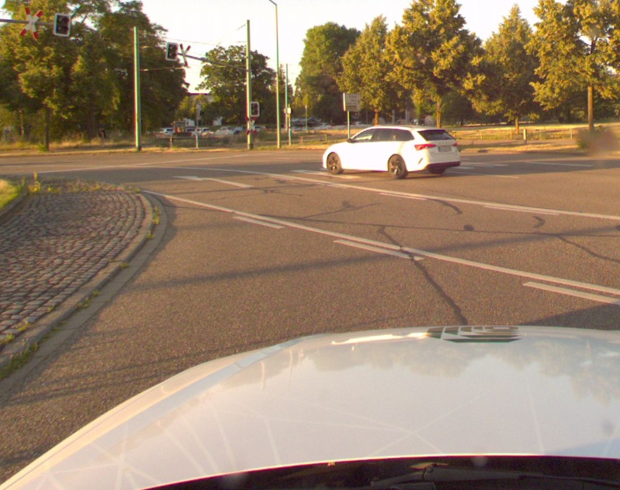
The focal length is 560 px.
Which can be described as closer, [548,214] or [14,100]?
[548,214]

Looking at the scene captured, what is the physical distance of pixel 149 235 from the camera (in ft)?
28.2

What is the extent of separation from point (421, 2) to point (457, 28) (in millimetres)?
2785

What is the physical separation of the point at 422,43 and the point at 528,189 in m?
21.2

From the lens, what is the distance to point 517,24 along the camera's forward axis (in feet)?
118

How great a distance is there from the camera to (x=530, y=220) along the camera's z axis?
8.18 meters

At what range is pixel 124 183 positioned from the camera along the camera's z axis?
17541 mm

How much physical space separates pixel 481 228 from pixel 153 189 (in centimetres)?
973

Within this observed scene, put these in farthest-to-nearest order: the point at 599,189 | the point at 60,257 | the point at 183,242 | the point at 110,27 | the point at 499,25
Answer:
the point at 110,27 > the point at 499,25 > the point at 599,189 > the point at 183,242 > the point at 60,257

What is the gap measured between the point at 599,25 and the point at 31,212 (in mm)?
21150

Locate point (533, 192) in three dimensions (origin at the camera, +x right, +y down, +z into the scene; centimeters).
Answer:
(459, -92, 1112)

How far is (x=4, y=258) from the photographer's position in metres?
7.45

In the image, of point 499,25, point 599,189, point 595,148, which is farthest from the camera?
point 499,25

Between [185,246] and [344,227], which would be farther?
[344,227]

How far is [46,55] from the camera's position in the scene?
4275 centimetres

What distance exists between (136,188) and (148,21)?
4001cm

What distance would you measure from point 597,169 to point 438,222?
9.99 m

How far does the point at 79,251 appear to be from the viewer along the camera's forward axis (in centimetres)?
763

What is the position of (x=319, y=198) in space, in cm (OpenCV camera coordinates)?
(26, -92, 1192)

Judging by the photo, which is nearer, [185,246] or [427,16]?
[185,246]

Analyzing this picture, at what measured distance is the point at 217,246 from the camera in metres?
7.71

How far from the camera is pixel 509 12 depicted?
3596 cm

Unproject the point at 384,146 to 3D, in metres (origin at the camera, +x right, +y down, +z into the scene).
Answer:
(2.04, -2.57, 15.52)
